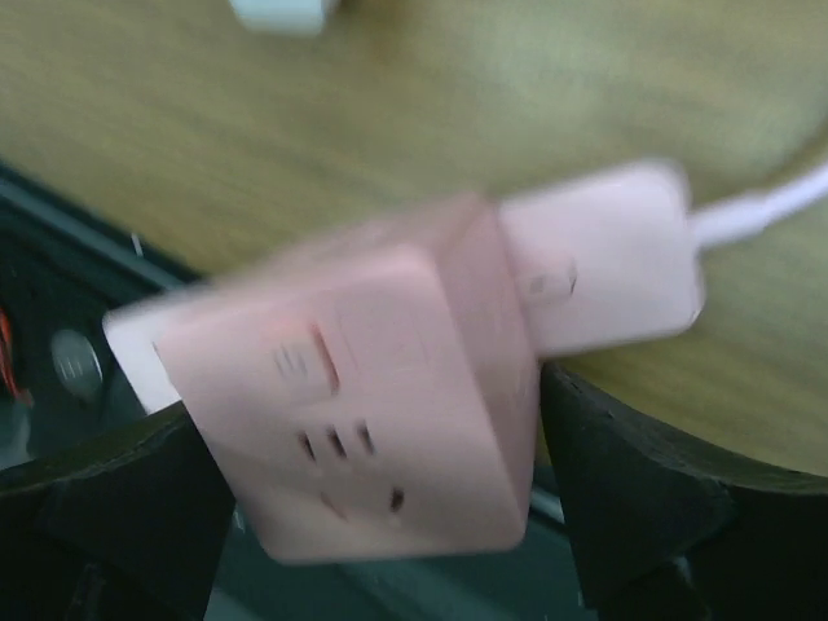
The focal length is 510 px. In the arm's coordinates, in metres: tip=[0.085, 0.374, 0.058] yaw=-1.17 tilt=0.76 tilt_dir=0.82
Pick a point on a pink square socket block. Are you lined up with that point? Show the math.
Pink square socket block: pixel (355, 375)
Going straight down, the gripper lands at: (398, 380)
Error right in the picture ≈ 0.015 m, ignoring height (the point only appears left of the landing spot because of the viewpoint)
Error up in the picture ≈ 0.020 m
Picture right, in the arm's axes = (cos(yaw), sin(yaw)) = (cos(-1.17), sin(-1.17)) = (0.390, -0.921)
Picture up, in the arm's axes = (-sin(yaw), cos(yaw)) = (0.921, 0.390)
Move = error right × picture right + error up × picture up = 0.015 × (0.390, -0.921) + 0.020 × (0.921, 0.390) = (0.024, -0.006) m
Goal = tip + move = (0.085, 0.374) + (0.024, -0.006) = (0.109, 0.368) m
Length of the move = √(0.024² + (-0.006)²) = 0.025 m
Lined up (within 0.02 m)? 0.025 ≥ 0.02, so no
